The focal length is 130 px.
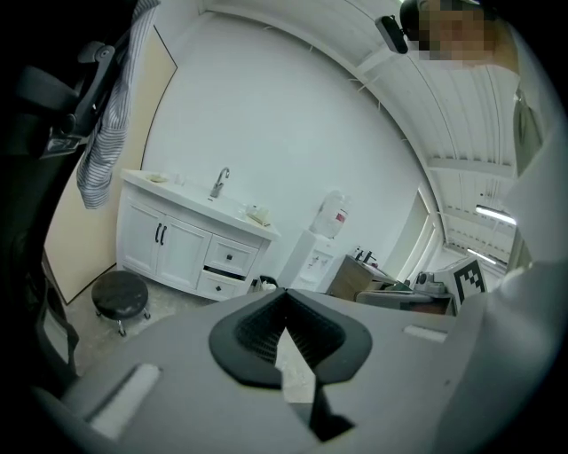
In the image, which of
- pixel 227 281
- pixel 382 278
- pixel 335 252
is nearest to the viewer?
pixel 227 281

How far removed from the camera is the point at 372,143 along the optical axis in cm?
132.2

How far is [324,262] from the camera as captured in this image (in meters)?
1.208

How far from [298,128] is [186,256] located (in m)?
1.367

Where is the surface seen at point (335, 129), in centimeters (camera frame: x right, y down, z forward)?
(52.9, -100.3, 116.8)

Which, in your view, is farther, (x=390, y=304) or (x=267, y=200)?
(x=267, y=200)

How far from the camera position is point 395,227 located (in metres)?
1.848

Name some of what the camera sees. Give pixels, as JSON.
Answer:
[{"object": "round black stool", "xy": [121, 295]}]

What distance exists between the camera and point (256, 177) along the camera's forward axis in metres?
1.113

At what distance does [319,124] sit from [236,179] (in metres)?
0.974

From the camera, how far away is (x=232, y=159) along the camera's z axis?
3.326 ft

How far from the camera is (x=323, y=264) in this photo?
121.4 centimetres

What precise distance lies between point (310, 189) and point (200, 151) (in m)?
1.045

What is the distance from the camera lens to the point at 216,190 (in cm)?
95.5

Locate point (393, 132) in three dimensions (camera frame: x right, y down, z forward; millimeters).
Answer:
(1582, -1357, 1373)

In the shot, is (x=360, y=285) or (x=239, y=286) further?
(x=360, y=285)

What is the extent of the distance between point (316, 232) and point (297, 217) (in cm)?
23.4

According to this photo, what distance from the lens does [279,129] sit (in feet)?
3.418
